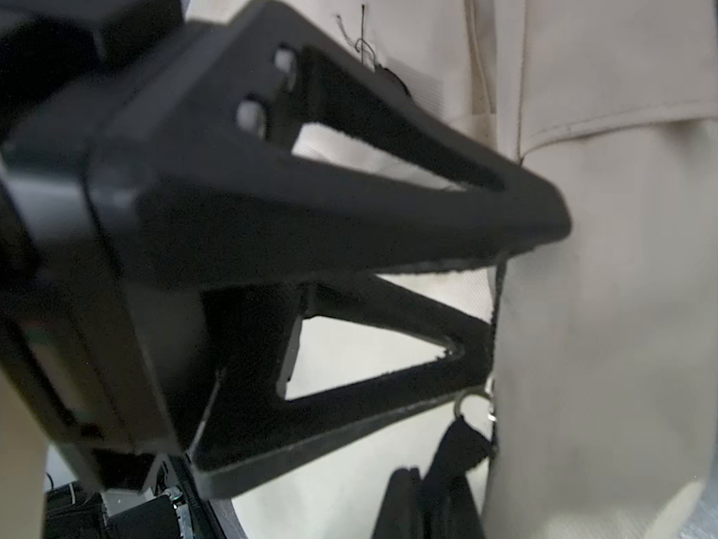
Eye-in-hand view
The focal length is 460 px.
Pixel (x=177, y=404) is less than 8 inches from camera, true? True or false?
True.
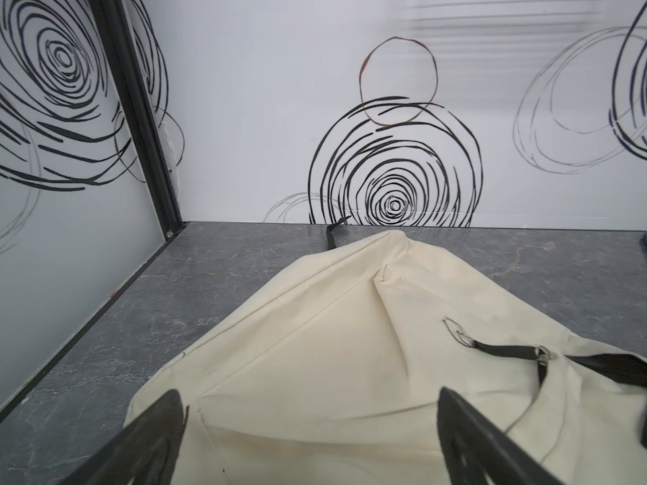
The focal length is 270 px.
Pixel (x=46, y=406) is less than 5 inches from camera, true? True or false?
False.
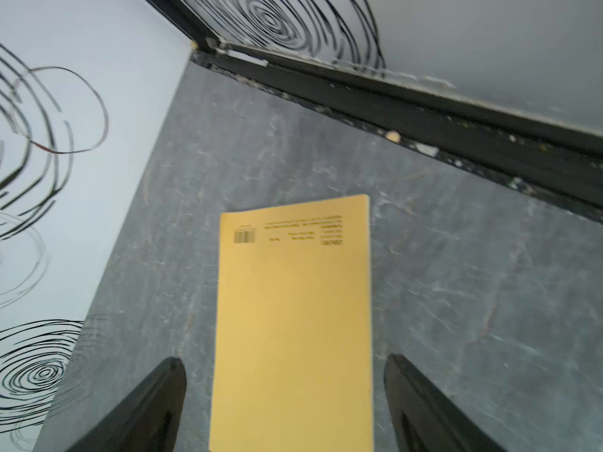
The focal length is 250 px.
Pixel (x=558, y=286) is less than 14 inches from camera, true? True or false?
True.
